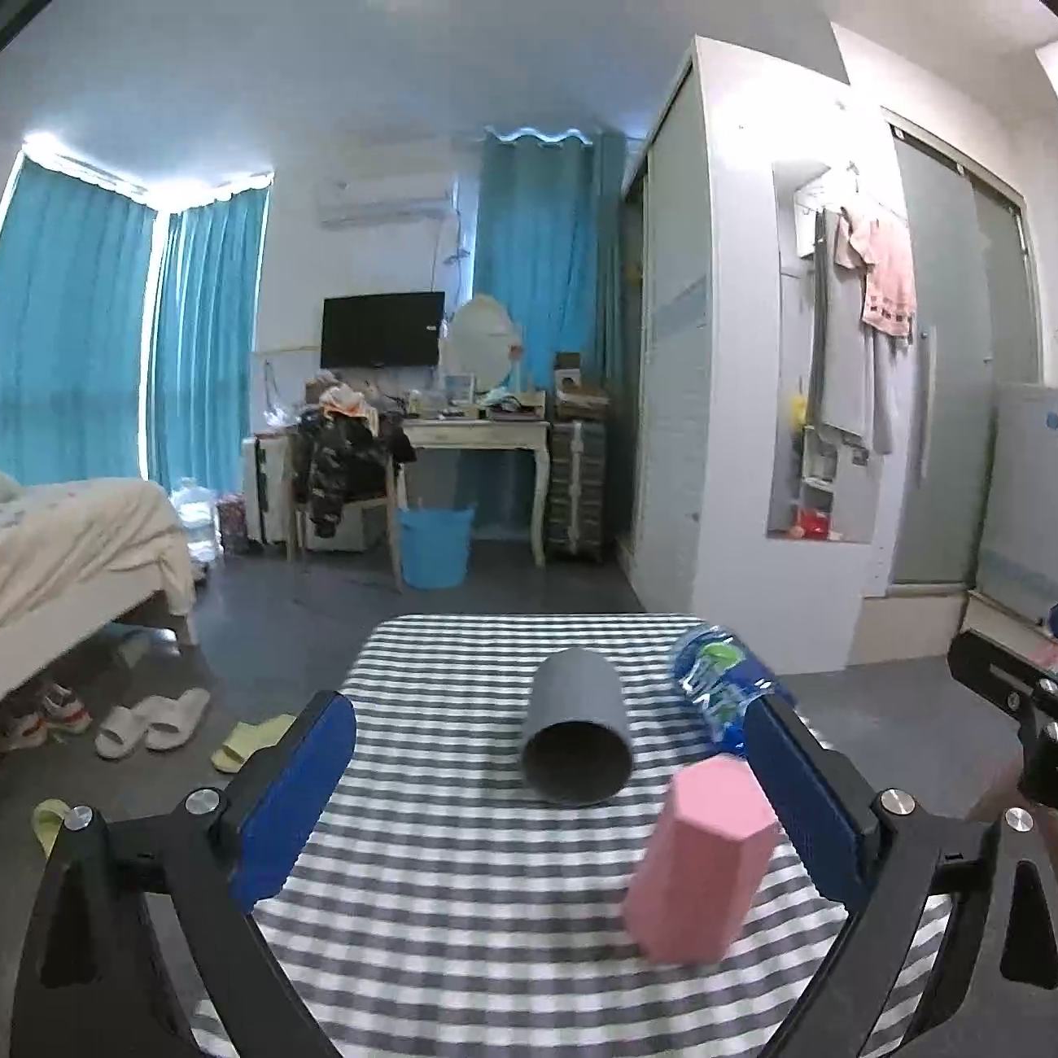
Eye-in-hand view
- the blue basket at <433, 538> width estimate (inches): 11.4
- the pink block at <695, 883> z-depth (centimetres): 16.4
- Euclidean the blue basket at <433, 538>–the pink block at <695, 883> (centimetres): 193.3
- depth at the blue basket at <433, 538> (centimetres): 201.2
